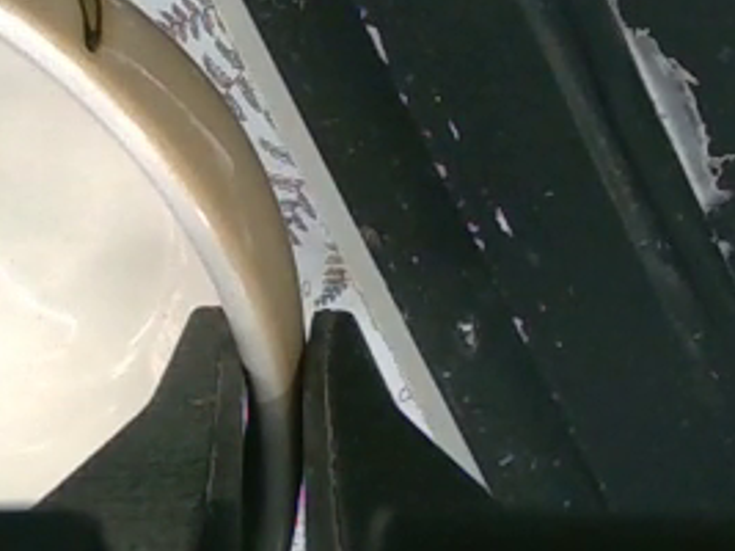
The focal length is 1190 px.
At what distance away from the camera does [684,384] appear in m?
0.33

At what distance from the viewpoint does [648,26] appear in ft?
0.94

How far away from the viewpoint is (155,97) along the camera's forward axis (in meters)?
0.12

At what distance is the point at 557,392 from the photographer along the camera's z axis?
0.34m

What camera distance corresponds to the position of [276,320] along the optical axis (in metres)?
0.12

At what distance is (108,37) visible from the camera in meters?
0.12

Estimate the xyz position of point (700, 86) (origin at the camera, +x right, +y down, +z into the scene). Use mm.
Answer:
(81, -46, 290)

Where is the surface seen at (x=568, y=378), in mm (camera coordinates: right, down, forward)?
(56, 28, 338)

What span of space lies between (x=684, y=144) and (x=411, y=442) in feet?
0.71

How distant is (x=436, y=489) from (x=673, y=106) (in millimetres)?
224

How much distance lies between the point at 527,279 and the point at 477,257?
15 millimetres

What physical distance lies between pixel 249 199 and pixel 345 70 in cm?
19.4

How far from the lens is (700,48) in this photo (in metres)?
0.29

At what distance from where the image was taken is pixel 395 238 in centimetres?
33.7

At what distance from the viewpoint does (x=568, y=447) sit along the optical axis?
0.35 meters

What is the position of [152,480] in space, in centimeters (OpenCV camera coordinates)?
(-1.6, 1.5, 9.0)
